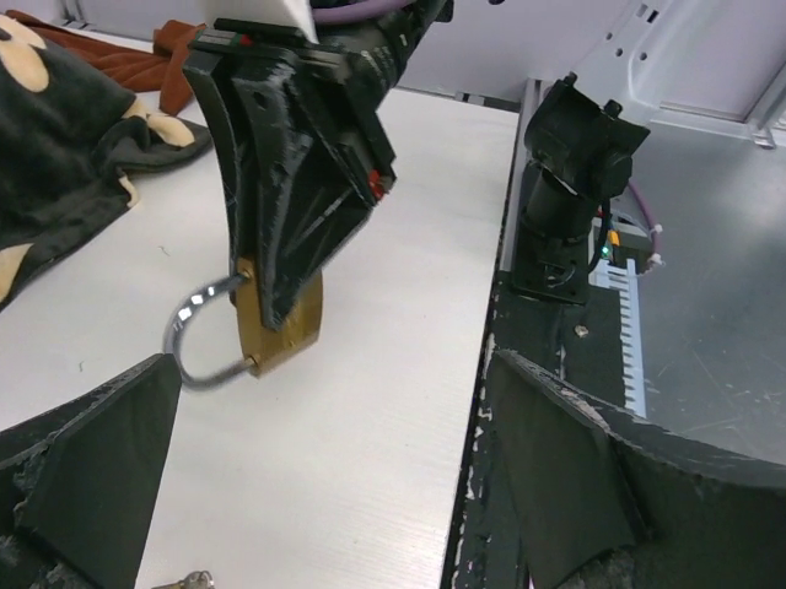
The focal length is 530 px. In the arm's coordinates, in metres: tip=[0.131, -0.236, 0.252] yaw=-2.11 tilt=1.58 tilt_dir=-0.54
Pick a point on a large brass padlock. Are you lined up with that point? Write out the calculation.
Large brass padlock: pixel (269, 346)
Going straight down, the gripper lands at: (335, 571)
Gap right in the picture ≈ -0.035 m
Gap up in the picture ≈ 0.082 m
Picture right, in the arm's axes = (cos(yaw), sin(yaw)) = (cos(-2.11), sin(-2.11)) = (-0.513, -0.858)
Picture up, in the arm's axes = (-sin(yaw), cos(yaw)) = (0.858, -0.513)
Move = gap right × picture right + gap up × picture up = -0.035 × (-0.513, -0.858) + 0.082 × (0.858, -0.513) = (0.088, -0.012) m
Target = tip + move = (0.131, -0.236) + (0.088, -0.012) = (0.219, -0.248) m
Distance to move = √(0.088² + (-0.012)²) = 0.089 m
Lined up (within 0.02 m)? 0.089 ≥ 0.02, so no
